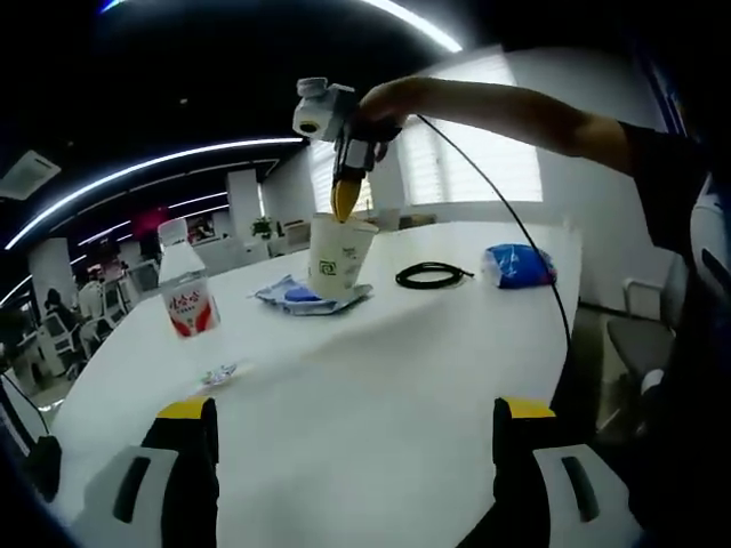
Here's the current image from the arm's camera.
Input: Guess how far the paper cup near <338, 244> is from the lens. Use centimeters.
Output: The camera is 22.9 cm from the paper cup near <338, 244>.
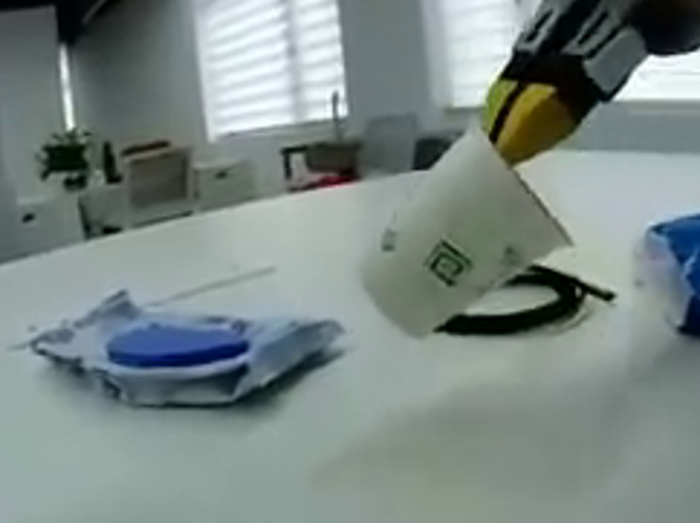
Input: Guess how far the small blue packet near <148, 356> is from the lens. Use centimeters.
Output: The camera is 36.2 cm from the small blue packet near <148, 356>.
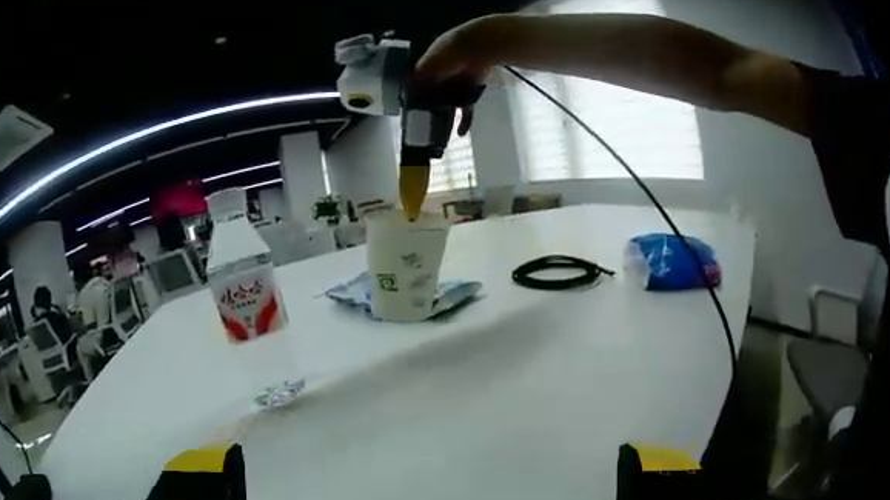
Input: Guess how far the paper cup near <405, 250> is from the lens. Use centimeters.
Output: The camera is 23.6 cm from the paper cup near <405, 250>.
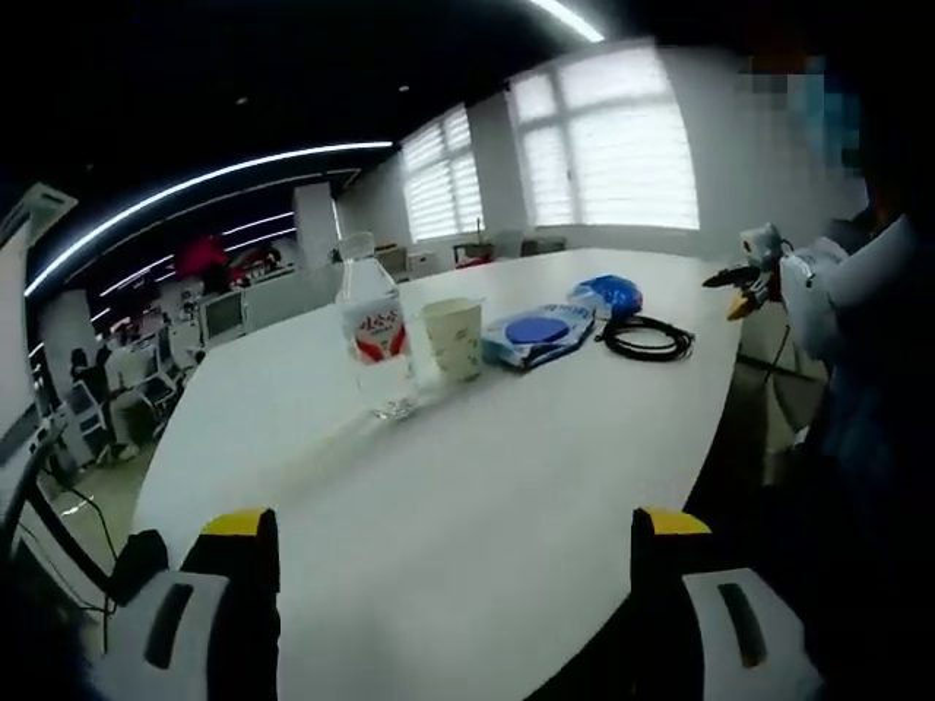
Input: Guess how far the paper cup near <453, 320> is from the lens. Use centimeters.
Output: The camera is 31.7 cm from the paper cup near <453, 320>.
